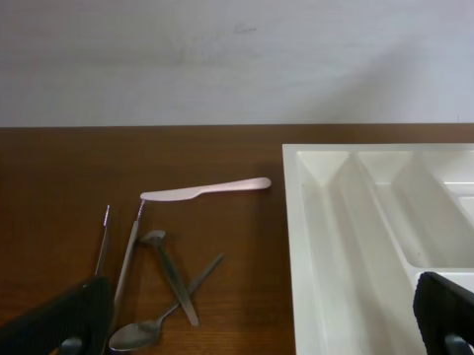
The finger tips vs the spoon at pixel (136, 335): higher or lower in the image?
higher
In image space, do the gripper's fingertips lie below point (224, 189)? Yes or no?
yes
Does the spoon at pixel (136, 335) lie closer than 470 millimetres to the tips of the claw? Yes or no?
yes
